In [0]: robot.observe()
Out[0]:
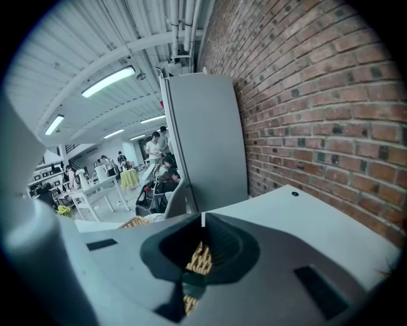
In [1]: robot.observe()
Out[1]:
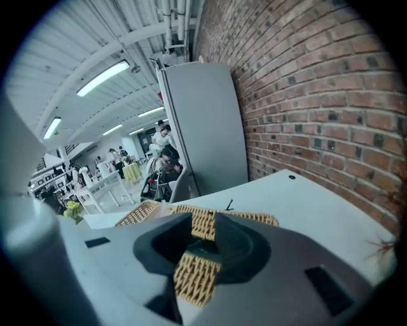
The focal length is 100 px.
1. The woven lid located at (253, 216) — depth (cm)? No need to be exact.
13
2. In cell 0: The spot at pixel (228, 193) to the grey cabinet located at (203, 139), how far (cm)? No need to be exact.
48
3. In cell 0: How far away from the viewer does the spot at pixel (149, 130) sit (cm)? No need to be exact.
382
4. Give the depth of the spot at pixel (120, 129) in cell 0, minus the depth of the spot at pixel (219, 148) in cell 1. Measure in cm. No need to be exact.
268
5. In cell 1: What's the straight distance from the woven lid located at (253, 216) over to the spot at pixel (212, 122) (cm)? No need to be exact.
66
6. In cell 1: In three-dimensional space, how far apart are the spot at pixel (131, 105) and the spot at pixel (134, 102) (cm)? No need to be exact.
25
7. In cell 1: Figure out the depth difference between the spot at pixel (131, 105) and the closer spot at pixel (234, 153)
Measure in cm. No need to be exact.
207
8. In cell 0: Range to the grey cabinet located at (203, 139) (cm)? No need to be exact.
67
